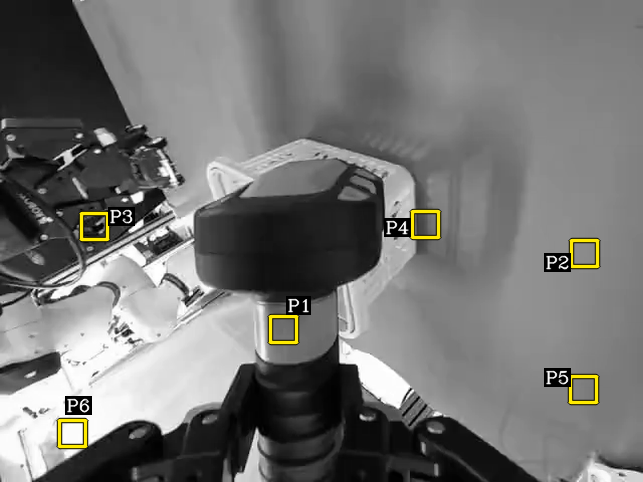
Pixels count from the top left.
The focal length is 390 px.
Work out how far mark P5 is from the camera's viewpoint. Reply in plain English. About 0.537 meters.
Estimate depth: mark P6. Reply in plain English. I'd say 1.684 meters.
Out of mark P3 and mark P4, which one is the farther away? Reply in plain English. mark P4
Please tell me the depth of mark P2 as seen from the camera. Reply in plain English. Somewhere near 0.430 meters.
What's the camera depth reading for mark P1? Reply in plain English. Close to 0.137 meters.
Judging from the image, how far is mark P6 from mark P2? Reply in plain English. The distance is about 2.042 meters.
